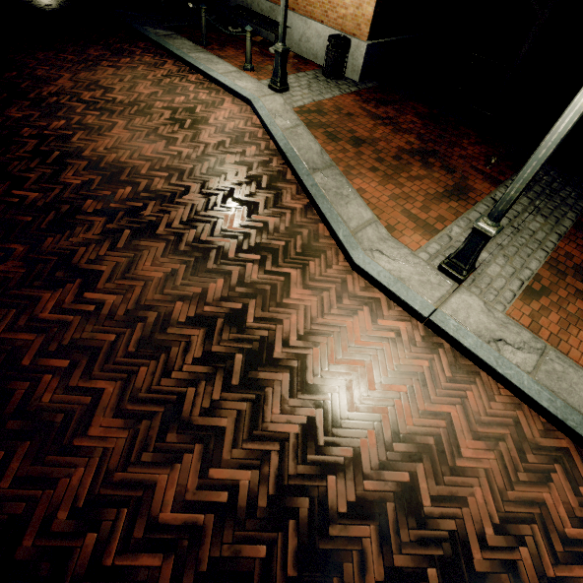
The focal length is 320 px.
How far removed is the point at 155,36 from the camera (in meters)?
9.06

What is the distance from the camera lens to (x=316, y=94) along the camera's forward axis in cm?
790

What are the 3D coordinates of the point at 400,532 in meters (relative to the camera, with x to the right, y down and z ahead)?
(0.92, 2.03, 2.58)

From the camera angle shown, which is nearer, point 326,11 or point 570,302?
point 570,302

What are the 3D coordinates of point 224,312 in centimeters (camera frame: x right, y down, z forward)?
(-80, 26, 378)

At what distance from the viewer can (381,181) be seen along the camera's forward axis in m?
5.77

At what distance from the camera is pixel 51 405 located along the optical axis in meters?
2.94

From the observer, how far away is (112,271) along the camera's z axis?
3988mm

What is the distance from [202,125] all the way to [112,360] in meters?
5.25

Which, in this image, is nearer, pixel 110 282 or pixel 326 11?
pixel 110 282

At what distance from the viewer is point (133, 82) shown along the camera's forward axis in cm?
745

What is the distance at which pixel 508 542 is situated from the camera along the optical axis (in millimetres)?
2607

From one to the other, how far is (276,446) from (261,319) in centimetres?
142

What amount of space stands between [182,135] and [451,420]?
6.49 meters

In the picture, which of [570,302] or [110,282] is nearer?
[110,282]

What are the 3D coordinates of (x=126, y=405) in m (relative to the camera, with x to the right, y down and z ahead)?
(-1.56, 1.09, 3.00)

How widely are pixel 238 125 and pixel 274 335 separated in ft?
16.8

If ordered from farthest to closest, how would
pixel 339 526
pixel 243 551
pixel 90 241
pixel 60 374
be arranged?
pixel 90 241 → pixel 60 374 → pixel 339 526 → pixel 243 551

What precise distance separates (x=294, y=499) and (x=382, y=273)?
2853 millimetres

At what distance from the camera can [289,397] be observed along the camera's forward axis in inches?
126

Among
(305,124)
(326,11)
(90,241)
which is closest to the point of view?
(90,241)

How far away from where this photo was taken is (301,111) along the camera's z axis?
7228 mm

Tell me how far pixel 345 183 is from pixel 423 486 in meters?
4.59
